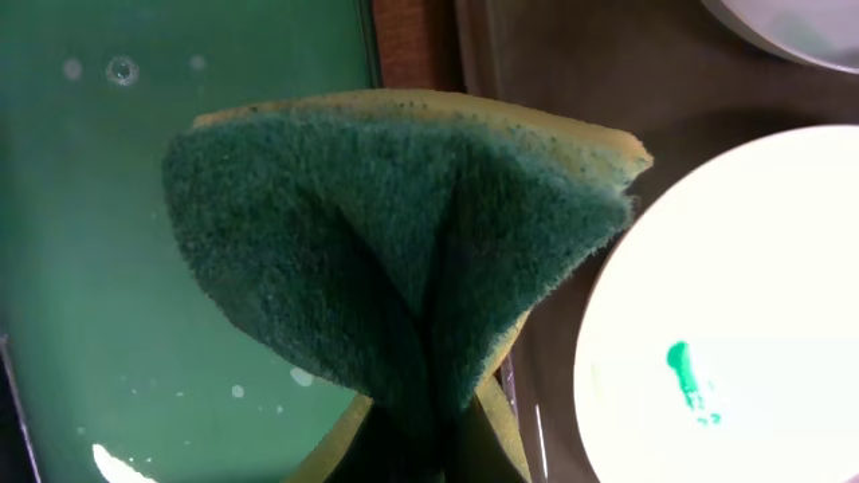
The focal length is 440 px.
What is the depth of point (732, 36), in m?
0.18
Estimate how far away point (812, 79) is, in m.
0.18
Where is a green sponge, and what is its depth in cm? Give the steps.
Pixel: (389, 213)
Edge pixels: (265, 106), (529, 306)
Apparent span = √((529 - 265)² + (306 - 106)²) = 331 px
Real span ≈ 4.9 cm
Distance = focal length · real span / apparent span = 440 · 4.9 / 331 = 6.5 cm
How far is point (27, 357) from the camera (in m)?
0.19
